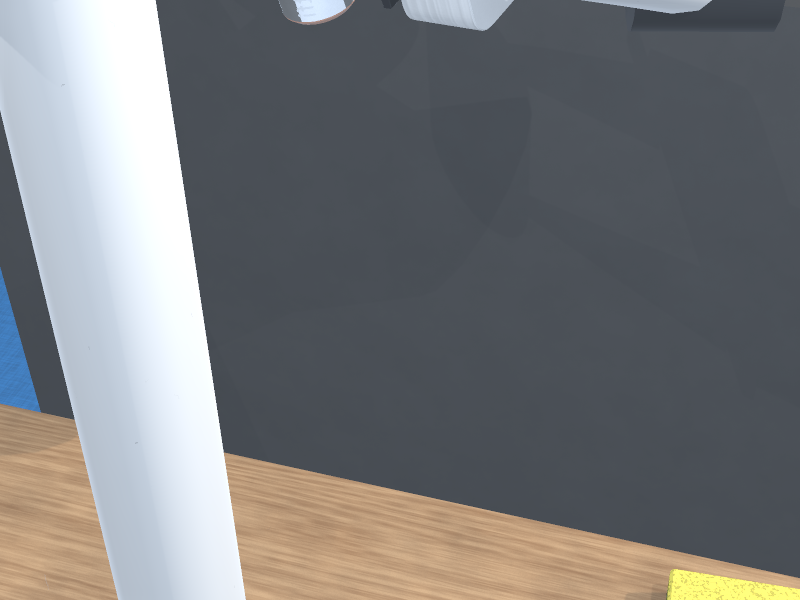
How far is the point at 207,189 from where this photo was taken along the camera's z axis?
1134mm

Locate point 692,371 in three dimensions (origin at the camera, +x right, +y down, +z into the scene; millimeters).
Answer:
(249, 61, 1089)

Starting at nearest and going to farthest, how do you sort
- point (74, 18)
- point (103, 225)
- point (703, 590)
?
point (74, 18) < point (103, 225) < point (703, 590)

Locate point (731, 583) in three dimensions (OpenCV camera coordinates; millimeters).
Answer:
(198, 169, 764)

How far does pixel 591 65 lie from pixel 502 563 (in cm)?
37.3

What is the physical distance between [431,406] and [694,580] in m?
0.474

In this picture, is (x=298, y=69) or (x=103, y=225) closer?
(x=103, y=225)

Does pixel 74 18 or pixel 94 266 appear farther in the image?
pixel 94 266

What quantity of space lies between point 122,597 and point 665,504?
758 millimetres

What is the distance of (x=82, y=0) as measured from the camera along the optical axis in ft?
1.202

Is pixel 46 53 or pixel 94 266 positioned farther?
pixel 94 266

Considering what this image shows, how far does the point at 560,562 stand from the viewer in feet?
2.660

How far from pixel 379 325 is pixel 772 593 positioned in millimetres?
500

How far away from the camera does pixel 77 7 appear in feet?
1.204

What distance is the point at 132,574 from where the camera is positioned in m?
0.514

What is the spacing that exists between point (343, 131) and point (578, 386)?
0.311 m

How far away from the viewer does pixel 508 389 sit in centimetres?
116.8

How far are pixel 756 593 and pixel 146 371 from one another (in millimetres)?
455

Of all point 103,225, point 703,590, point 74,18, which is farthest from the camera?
point 703,590

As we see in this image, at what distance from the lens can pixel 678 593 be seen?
29.89 inches

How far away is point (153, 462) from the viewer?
1.553ft

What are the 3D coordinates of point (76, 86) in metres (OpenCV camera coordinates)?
(-0.096, -0.063, 0.380)

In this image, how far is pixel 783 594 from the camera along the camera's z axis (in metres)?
0.757
